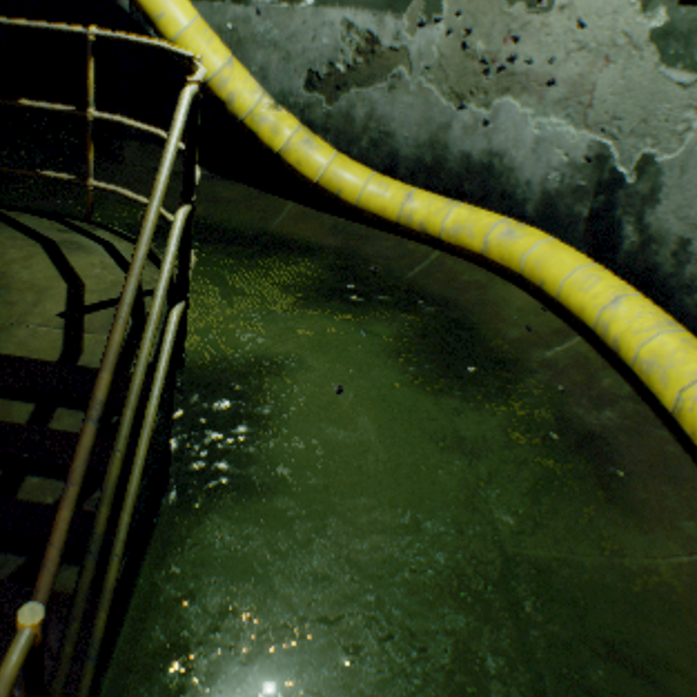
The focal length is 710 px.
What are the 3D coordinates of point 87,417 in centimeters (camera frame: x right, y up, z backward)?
(-74, -19, -196)

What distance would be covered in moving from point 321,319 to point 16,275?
2792 mm

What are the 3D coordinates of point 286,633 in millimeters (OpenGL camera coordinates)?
(-303, -1234, -3313)

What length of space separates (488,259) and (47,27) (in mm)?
3915

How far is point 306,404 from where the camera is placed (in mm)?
4871

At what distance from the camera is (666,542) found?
3971 millimetres

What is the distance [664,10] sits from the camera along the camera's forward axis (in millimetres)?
4889

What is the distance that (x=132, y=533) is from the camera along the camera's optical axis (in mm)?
2894

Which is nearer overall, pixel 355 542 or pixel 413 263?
pixel 355 542

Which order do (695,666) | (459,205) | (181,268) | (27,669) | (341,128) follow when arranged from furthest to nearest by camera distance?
(341,128), (459,205), (695,666), (181,268), (27,669)

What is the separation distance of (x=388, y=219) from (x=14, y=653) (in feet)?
18.3

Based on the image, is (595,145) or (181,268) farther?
(595,145)

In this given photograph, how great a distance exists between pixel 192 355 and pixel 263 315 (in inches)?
35.8

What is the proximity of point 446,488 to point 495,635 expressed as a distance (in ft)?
3.18

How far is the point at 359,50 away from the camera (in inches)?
263

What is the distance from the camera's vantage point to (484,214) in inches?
248

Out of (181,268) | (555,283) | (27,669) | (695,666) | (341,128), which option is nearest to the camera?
(27,669)

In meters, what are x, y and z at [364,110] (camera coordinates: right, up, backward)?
(0.13, 2.37, -6.93)

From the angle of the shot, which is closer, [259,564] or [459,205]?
[259,564]

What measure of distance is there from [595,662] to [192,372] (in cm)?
286

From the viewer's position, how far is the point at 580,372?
522 centimetres

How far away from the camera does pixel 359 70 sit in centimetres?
678

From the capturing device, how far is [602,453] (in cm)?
459
